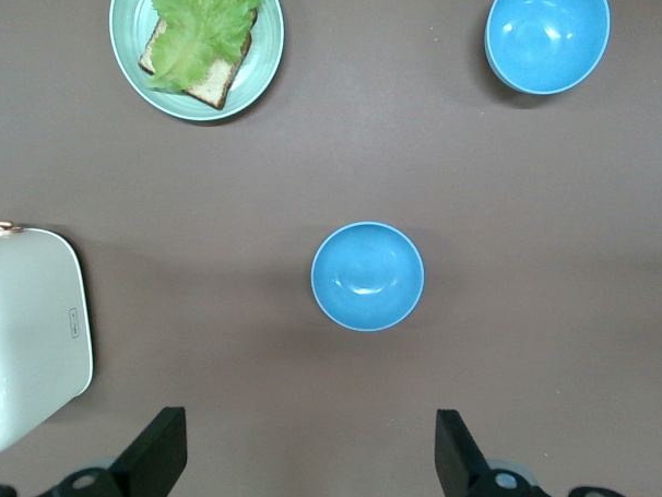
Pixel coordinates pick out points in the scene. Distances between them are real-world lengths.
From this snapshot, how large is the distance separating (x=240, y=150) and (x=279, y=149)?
0.048 metres

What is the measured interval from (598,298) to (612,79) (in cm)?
27.9

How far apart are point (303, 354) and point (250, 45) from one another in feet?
1.311

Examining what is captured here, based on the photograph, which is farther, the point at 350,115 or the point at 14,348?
the point at 350,115

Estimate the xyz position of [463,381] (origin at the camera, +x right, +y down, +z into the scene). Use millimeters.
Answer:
(185, 186, 580)

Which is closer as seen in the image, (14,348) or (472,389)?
(14,348)

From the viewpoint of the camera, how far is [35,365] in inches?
18.12

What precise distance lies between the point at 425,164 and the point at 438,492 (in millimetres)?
473

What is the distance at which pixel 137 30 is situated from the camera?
510 mm

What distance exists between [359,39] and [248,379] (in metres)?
0.465

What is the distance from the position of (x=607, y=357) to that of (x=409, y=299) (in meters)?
0.300

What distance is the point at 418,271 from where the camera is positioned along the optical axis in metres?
0.524

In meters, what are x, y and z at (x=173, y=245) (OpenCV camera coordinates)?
(-0.207, -0.004, 0.559)

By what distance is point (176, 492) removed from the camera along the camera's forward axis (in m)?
0.620

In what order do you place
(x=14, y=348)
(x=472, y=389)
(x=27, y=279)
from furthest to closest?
(x=472, y=389) > (x=27, y=279) > (x=14, y=348)

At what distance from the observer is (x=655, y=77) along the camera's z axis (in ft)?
1.672

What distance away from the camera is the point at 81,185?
550 mm

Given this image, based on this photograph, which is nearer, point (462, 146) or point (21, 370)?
point (21, 370)

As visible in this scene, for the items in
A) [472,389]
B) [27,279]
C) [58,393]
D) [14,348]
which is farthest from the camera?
[472,389]

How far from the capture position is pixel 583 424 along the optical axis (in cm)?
58.6

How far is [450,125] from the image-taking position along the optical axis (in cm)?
52.6

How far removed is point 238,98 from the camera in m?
0.517

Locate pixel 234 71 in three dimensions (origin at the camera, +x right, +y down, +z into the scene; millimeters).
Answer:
(-115, -212, 512)
